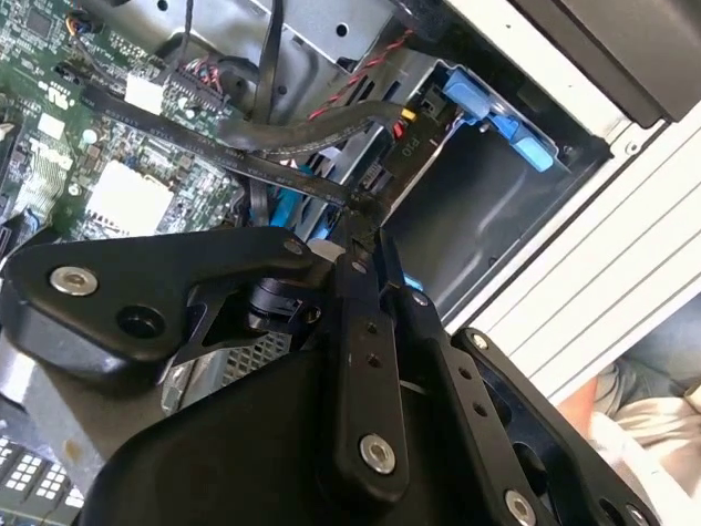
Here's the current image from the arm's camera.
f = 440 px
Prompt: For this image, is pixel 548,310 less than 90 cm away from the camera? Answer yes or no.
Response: yes

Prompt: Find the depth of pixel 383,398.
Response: about 0.075 m

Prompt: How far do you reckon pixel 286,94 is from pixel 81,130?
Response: about 0.131 m

